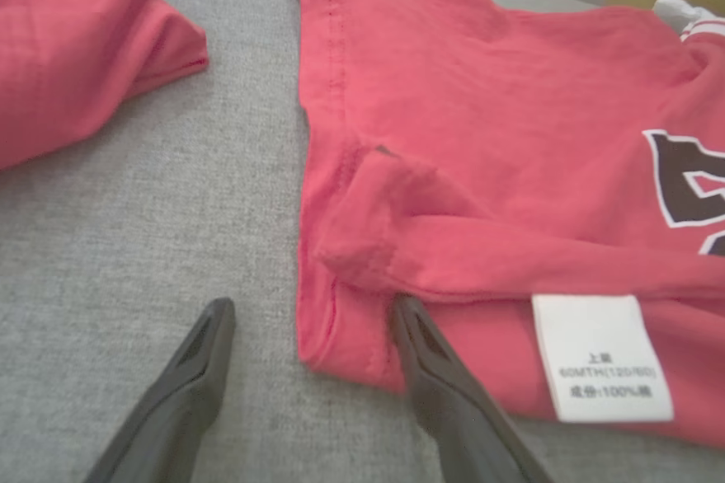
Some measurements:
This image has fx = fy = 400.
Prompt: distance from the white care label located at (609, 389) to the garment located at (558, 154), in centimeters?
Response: 9.7

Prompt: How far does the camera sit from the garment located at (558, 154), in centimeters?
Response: 15.1

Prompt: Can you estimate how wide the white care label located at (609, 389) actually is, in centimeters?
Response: 2.7

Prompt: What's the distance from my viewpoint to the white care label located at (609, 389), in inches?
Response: 3.6

